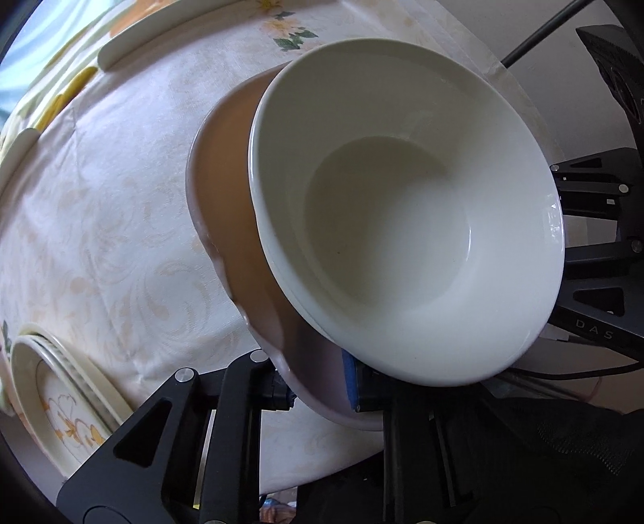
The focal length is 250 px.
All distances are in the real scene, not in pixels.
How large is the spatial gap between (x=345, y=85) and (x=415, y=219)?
0.066m

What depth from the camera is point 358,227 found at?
0.105 metres

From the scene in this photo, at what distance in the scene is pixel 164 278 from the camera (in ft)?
0.381

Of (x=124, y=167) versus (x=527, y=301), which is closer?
(x=527, y=301)

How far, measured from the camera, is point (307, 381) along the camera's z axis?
71mm

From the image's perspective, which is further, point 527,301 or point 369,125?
point 369,125

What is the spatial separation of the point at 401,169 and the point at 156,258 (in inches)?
5.42

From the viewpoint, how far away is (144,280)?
114 mm

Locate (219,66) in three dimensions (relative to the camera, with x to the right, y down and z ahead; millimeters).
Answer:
(-74, -131, 131)

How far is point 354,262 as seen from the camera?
0.335 ft

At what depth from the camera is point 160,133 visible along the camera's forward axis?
123 mm

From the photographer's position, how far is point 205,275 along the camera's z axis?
0.392 feet

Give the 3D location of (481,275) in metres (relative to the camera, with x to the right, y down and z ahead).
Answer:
(0.070, 0.013, 0.092)

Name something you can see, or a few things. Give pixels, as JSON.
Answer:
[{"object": "pale floral cloth", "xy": [105, 225]}, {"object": "brown dish", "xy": [238, 225]}]

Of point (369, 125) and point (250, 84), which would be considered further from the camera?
point (369, 125)

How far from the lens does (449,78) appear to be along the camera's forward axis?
0.276 ft

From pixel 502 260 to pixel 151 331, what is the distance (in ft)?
0.603

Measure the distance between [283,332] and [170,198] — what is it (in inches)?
4.09
